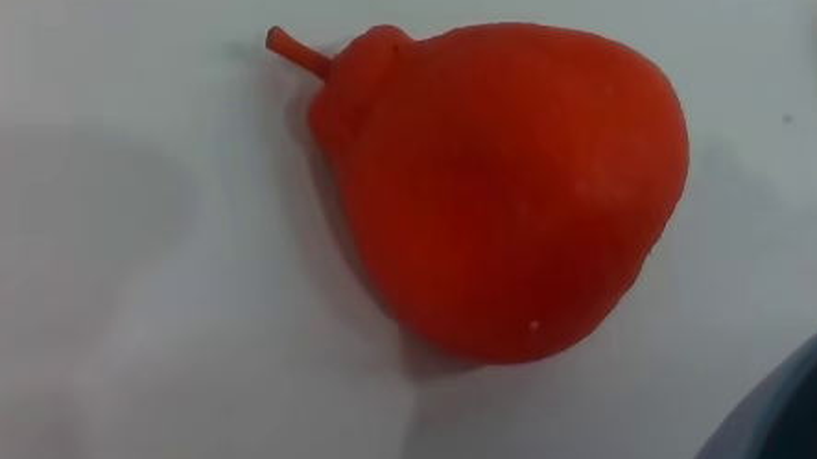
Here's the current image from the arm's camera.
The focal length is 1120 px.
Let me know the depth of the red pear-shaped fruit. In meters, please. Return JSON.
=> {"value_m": 0.235}
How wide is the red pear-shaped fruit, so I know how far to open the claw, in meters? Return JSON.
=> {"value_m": 0.078}
